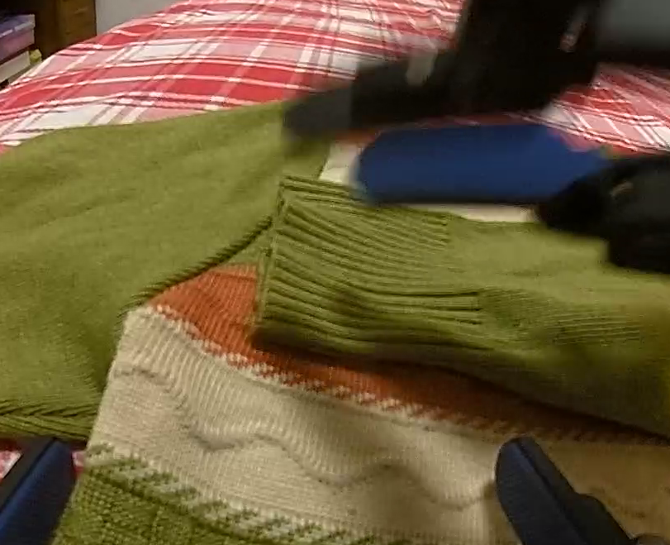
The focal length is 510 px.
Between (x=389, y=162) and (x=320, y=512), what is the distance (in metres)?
0.074

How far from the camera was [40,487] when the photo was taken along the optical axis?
0.078 metres

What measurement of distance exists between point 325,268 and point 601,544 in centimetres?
9.7

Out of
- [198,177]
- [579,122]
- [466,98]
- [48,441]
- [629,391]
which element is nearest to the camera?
[466,98]

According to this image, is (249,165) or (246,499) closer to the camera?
(246,499)

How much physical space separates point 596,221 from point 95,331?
121mm

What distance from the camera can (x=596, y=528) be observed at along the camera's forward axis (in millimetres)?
72

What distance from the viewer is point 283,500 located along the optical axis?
100 millimetres

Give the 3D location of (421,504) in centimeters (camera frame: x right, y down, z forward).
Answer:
(2.1, 5.3, 10.7)

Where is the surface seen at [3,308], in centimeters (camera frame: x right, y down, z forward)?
(-9.4, 0.9, 12.1)

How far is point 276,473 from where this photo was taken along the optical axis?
0.104 m

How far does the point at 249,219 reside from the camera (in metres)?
0.167

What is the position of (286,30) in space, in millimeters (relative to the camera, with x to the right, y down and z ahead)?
(-43, -240, 458)

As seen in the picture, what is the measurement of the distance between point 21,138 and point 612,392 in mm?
275

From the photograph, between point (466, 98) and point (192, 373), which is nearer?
point (466, 98)

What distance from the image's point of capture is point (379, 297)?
0.434 feet

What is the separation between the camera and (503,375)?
0.126 metres

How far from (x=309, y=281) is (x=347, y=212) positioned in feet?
0.111

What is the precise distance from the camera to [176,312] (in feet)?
0.376

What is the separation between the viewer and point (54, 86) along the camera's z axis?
30.6cm

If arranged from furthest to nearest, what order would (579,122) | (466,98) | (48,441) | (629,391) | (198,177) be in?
(579,122)
(198,177)
(629,391)
(48,441)
(466,98)

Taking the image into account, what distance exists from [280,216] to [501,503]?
100 mm

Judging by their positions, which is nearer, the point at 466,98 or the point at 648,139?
the point at 466,98
